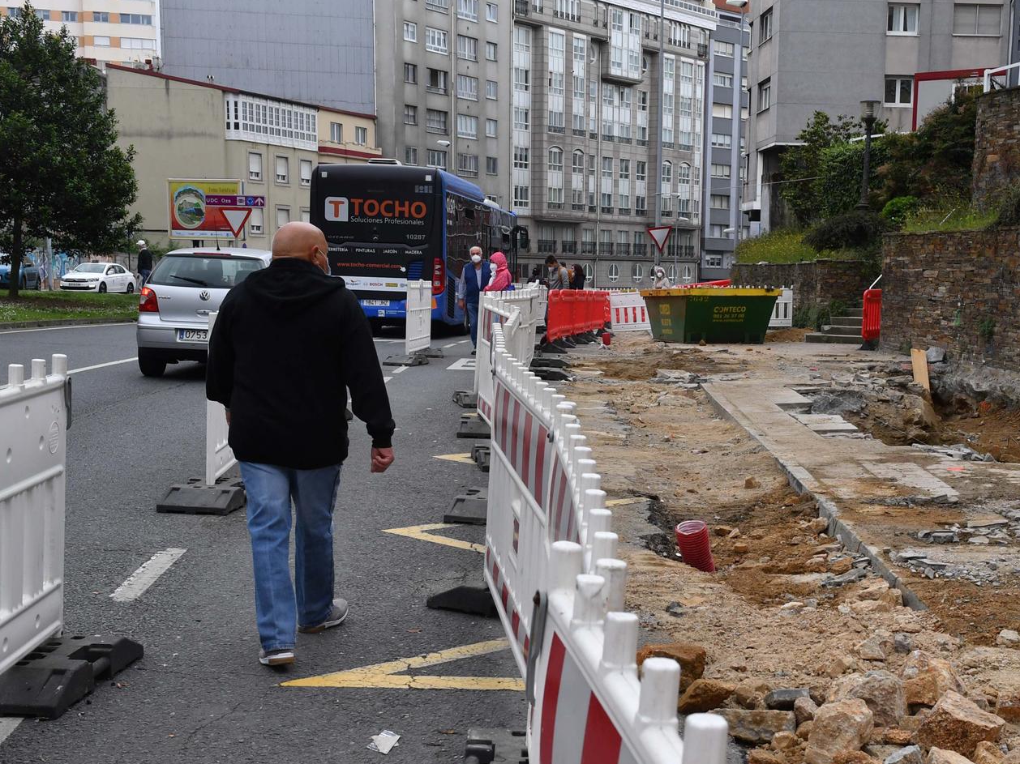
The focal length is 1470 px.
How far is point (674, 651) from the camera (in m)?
6.137
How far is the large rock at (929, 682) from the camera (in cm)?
572.3
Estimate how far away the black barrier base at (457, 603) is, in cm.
760.9
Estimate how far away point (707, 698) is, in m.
5.707
